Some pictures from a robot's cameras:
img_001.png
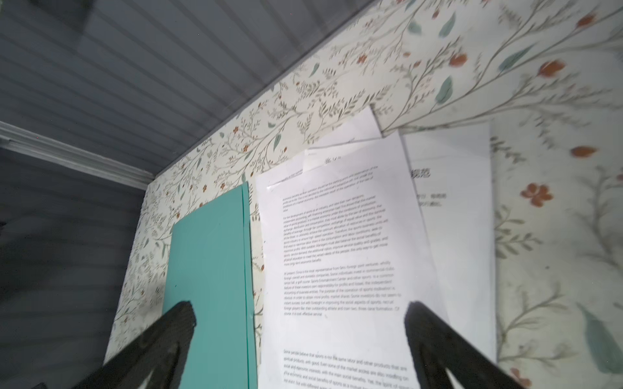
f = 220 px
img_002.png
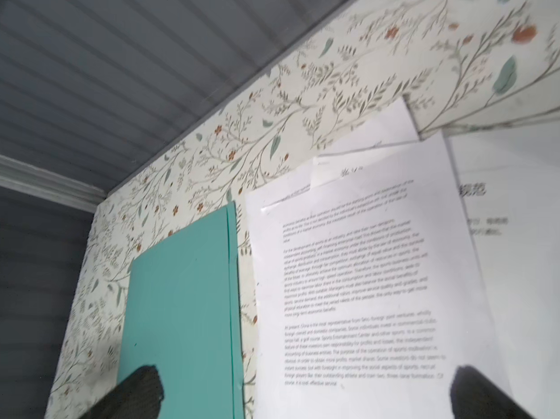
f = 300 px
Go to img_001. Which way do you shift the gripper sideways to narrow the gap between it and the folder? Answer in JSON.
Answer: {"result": "left"}
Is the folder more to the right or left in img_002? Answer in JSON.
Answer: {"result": "left"}
